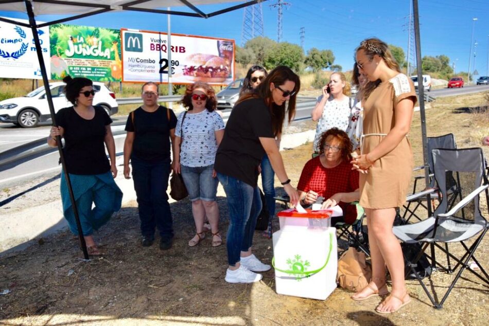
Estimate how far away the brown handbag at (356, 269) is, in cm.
334.6
